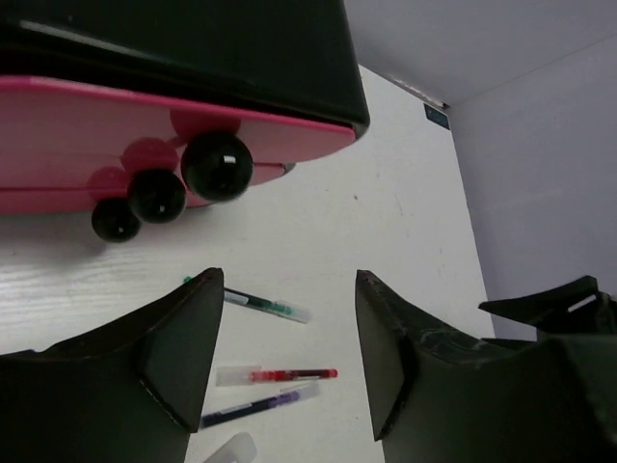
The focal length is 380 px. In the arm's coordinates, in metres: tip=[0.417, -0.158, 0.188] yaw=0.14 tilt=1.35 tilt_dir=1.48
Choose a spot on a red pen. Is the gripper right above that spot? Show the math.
Red pen: pixel (228, 375)
Spot straight below the gripper: (118, 320)
Offset right in the image ≈ 0.094 m
Offset up in the image ≈ -0.035 m
Image right, in the arm's axes = (cos(yaw), sin(yaw)) = (cos(0.14), sin(0.14)) = (0.990, 0.140)
Image up, in the arm's axes = (-sin(yaw), cos(yaw)) = (-0.140, 0.990)
Move = offset right × image right + offset up × image up = 0.094 × (0.990, 0.140) + (-0.035) × (-0.140, 0.990) = (0.098, -0.021) m
New position = tip + move = (0.417, -0.158) + (0.098, -0.021) = (0.515, -0.179) m
Distance to move = √(0.098² + (-0.021)²) = 0.100 m
Lined up (within 0.02 m)? 0.100 ≥ 0.02, so no
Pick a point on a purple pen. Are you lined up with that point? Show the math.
Purple pen: pixel (296, 394)
Spot straight below the gripper: (118, 320)
Offset right in the image ≈ 0.171 m
Offset up in the image ≈ -0.051 m
Image right, in the arm's axes = (cos(yaw), sin(yaw)) = (cos(0.14), sin(0.14)) = (0.990, 0.140)
Image up, in the arm's axes = (-sin(yaw), cos(yaw)) = (-0.140, 0.990)
Move = offset right × image right + offset up × image up = 0.171 × (0.990, 0.140) + (-0.051) × (-0.140, 0.990) = (0.176, -0.027) m
New position = tip + move = (0.417, -0.158) + (0.176, -0.027) = (0.593, -0.185) m
Distance to move = √(0.176² + (-0.027)²) = 0.178 m
Lined up (within 0.02 m)? 0.178 ≥ 0.02, so no
